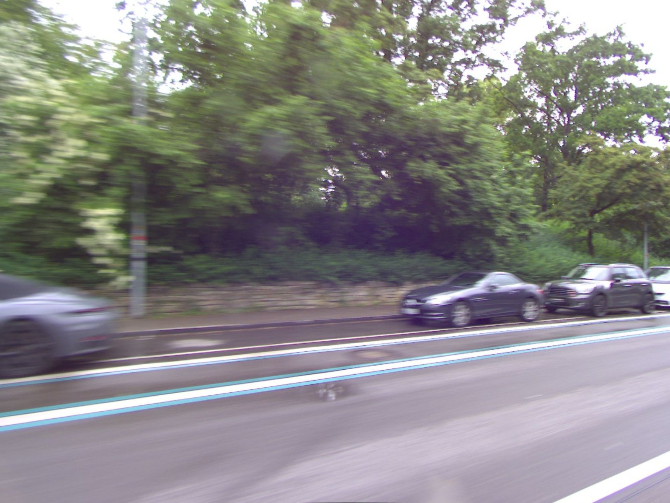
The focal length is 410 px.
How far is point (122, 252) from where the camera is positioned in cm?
1017

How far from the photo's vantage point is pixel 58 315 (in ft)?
18.4

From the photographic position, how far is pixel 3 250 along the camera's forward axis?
31.3 feet

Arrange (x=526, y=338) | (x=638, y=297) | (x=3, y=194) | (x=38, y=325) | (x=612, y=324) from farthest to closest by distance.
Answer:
(x=638, y=297) > (x=612, y=324) > (x=3, y=194) > (x=526, y=338) > (x=38, y=325)

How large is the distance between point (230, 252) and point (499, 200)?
9419 millimetres

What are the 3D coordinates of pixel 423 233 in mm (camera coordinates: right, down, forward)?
(3499, -677, 16197)

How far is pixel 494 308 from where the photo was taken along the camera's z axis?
10112 millimetres

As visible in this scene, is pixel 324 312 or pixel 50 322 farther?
pixel 324 312

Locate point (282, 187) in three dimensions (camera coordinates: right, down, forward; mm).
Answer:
(-1612, -1887, 12879)

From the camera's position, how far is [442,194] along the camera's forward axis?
1357 centimetres

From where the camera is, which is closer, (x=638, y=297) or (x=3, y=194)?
(x=3, y=194)

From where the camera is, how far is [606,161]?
688 inches

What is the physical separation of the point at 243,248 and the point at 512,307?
7341 mm

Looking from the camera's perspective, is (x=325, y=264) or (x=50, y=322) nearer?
(x=50, y=322)

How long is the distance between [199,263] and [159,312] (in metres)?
1.50

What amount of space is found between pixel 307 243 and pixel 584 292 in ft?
27.9

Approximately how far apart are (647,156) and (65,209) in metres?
20.8

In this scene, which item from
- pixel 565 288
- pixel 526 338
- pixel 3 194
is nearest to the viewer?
pixel 526 338

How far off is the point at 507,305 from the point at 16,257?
11.6 metres

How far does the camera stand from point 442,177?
40.3 feet

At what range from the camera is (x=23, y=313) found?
5.50 meters

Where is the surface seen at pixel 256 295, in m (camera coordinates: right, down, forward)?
(-2.18, 1.17, 11.56)

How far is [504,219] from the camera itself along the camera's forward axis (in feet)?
48.9
